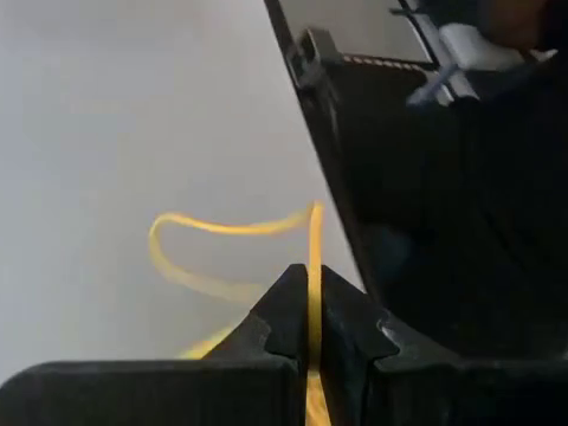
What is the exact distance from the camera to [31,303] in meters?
0.236

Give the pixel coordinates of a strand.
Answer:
(311, 241)

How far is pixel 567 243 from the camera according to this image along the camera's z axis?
2.022 feet

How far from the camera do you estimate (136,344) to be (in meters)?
0.250

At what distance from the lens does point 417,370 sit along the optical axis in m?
0.043

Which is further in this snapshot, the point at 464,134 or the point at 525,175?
the point at 464,134

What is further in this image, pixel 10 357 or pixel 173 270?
pixel 173 270

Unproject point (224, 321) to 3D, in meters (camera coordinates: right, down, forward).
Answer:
(-0.044, 0.080, 0.280)

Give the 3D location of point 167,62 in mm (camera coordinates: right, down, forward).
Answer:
(-111, -143, 361)

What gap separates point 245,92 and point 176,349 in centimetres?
24.9

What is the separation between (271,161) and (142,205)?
0.411 feet

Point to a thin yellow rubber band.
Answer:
[233,230]

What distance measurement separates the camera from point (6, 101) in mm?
285

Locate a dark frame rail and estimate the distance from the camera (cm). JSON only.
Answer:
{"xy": [334, 141], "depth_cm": 39.2}

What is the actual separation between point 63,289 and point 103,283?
0.025 metres

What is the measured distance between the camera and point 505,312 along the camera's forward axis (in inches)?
23.87

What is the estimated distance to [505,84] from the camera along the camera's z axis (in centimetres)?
72.5

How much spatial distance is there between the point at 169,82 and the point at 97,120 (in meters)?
0.079

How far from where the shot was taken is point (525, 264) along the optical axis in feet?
2.123
